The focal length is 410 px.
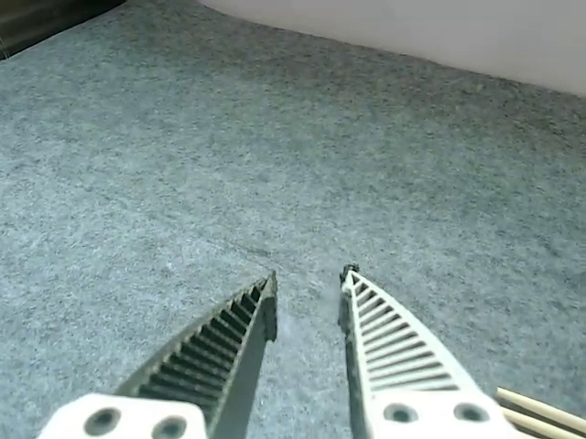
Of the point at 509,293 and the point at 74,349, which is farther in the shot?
the point at 509,293

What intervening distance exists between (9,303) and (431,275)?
24.4 centimetres

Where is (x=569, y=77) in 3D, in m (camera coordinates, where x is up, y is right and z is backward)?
(0.132, 0.257, -0.386)

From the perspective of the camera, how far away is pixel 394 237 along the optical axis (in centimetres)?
26.9

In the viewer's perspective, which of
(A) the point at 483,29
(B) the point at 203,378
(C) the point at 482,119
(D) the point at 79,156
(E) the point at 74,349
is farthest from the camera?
(A) the point at 483,29

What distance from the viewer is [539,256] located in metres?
0.26

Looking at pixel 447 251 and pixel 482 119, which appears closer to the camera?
pixel 447 251

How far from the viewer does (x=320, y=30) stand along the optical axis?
46.6 centimetres

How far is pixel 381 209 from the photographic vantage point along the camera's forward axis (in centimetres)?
28.6

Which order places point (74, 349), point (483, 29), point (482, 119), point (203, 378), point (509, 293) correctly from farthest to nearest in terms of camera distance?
point (483, 29) → point (482, 119) → point (509, 293) → point (74, 349) → point (203, 378)

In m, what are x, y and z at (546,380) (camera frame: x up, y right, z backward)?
(-0.082, 0.127, -0.208)

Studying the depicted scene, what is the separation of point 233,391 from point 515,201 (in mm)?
269

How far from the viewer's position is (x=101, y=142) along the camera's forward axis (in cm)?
33.1

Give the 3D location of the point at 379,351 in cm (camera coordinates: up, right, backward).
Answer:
(-3.0, 1.9, -9.2)

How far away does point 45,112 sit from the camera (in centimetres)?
35.6

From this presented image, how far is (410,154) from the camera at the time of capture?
0.33 m

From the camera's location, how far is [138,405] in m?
0.07

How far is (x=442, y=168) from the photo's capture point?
317mm

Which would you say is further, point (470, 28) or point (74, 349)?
point (470, 28)

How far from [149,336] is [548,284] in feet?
0.76

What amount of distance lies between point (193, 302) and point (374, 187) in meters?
0.15

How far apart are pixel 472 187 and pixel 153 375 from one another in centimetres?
27.5

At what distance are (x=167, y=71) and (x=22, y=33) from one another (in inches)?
6.09
